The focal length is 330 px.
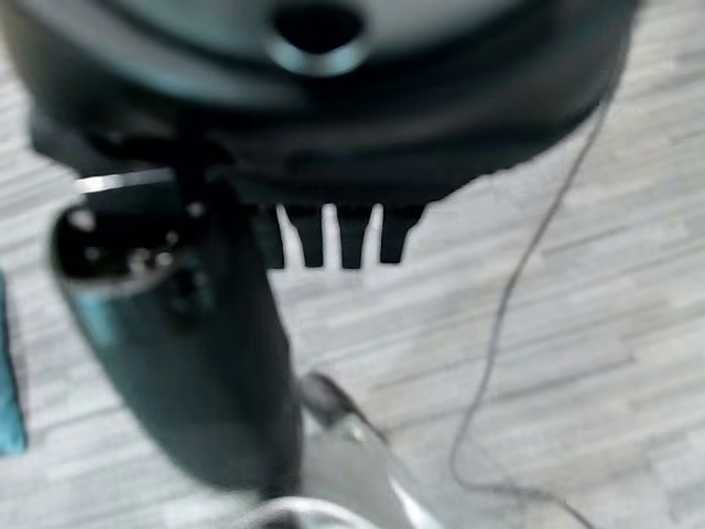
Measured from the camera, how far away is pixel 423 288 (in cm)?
62.6

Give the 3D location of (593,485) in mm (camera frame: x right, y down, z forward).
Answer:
(393, 340, 536)

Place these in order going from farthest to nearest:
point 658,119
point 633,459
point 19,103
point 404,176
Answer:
point 19,103 → point 658,119 → point 633,459 → point 404,176

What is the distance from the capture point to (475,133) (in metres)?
0.054

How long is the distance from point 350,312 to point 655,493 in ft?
1.880

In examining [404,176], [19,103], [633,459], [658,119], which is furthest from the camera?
[19,103]

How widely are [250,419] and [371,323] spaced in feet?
1.779

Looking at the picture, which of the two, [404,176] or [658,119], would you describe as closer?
[404,176]

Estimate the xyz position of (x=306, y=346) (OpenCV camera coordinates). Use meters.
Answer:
(-0.084, 0.133, 0.627)

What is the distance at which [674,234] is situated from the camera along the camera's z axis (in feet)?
2.009

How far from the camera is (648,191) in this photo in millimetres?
634

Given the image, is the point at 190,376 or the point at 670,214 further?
the point at 670,214

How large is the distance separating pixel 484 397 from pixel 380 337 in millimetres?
206

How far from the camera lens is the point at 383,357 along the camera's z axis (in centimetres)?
60.5

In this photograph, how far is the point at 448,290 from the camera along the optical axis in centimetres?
62.2

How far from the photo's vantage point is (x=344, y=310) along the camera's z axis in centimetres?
63.5

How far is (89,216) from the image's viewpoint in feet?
0.229

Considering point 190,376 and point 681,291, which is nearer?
point 190,376

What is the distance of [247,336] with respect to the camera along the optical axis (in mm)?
77

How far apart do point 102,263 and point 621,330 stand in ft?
2.450

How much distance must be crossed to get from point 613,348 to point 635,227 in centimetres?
23.5

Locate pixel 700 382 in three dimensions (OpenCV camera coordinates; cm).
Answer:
(58.9, 18.0, 55.1)
